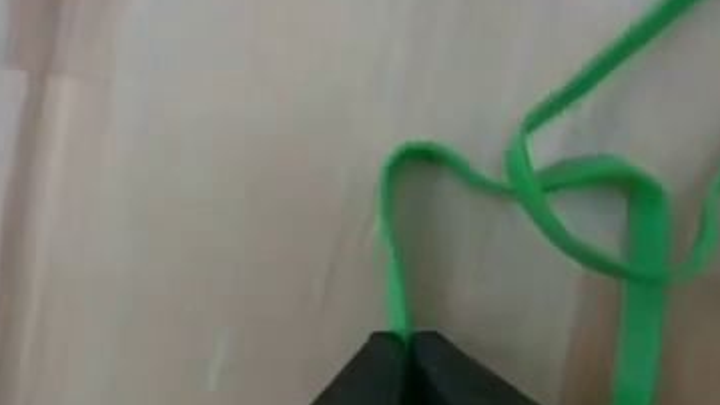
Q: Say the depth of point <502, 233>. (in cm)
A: Approximately 11.1cm
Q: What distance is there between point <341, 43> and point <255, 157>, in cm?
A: Approximately 2.5cm
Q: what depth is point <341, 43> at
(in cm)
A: Approximately 11.6cm
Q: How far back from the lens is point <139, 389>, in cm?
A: Approximately 11.3cm
